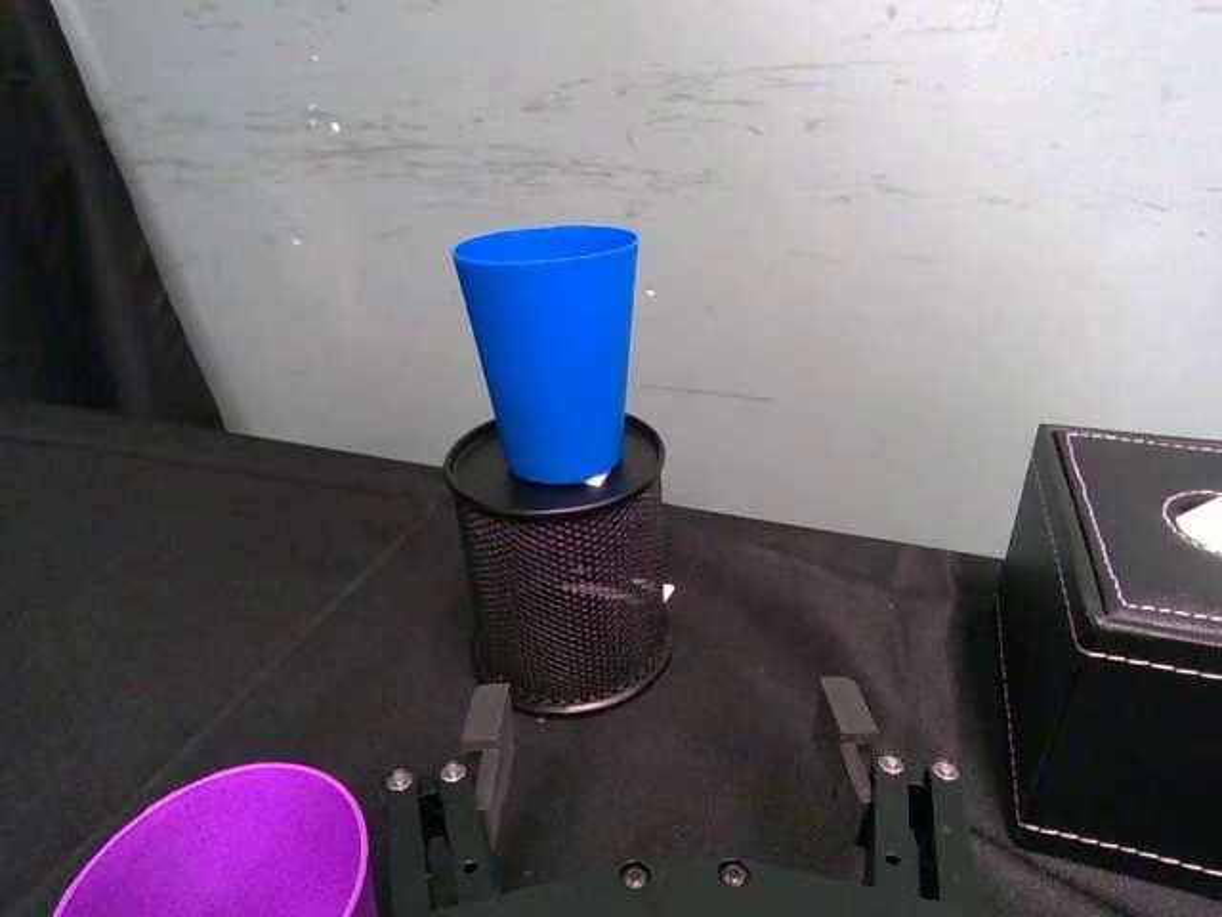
Q: How big is the blue cup seen at (545, 287) along its longest side? Measure in mm. Roughly is fine.
A: 95
Q: open gripper how much for the blue cup seen at (545, 287)? Measure in mm. Roughly is fine.
A: 49
